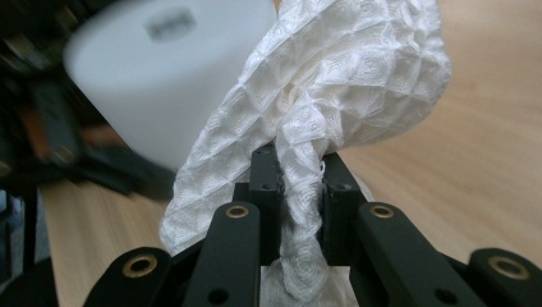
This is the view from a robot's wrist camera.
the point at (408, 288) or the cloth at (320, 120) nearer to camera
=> point at (408, 288)
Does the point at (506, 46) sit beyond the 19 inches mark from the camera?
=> No.
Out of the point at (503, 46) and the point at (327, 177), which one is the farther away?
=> point at (503, 46)
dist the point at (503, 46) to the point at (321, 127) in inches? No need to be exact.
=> 11
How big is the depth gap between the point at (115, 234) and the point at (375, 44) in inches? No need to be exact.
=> 5
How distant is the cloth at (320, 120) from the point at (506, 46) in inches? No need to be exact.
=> 11
